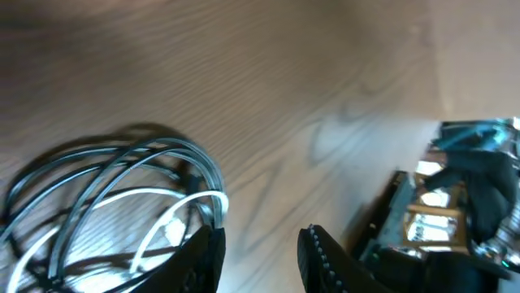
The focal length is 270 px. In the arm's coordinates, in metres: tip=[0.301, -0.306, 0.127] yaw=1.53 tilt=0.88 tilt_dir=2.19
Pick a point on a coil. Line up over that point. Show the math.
Coil: pixel (105, 200)
Going straight down, the gripper lands at: (134, 197)
Gap right in the picture ≈ -0.019 m
Gap up in the picture ≈ 0.000 m
Picture right, in the arm's axes = (cos(yaw), sin(yaw)) = (cos(1.53), sin(1.53)) = (0.041, 0.999)
Picture up, in the arm's axes = (-sin(yaw), cos(yaw)) = (-0.999, 0.041)
Move = gap right × picture right + gap up × picture up = -0.019 × (0.041, 0.999) + 0.000 × (-0.999, 0.041) = (-0.001, -0.019) m
New position = tip + move = (0.301, -0.306) + (-0.001, -0.019) = (0.300, -0.325) m
Length of the move = √((-0.001)² + (-0.019)²) = 0.019 m
Already lined up (within 0.02 m)? 0.019 < 0.02, so yes
